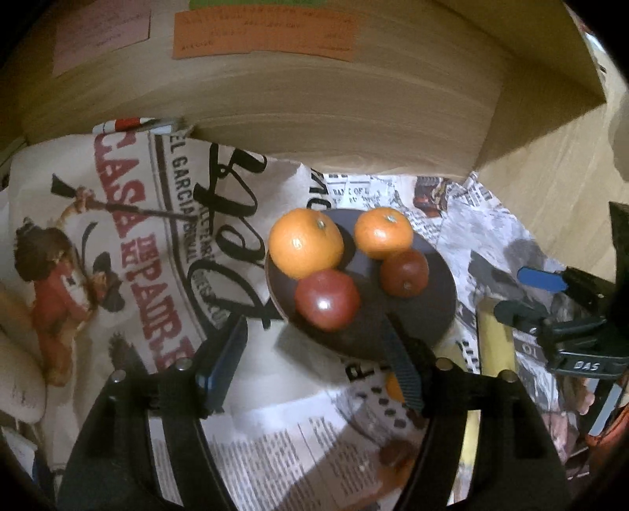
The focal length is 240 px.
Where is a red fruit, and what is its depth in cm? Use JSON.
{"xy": [326, 297], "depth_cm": 16.6}
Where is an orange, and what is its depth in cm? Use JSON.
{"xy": [304, 240], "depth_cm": 18.9}
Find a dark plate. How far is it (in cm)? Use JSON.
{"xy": [427, 316], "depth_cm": 20.5}
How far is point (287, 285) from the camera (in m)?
0.207
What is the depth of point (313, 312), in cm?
16.6
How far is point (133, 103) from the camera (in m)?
0.175
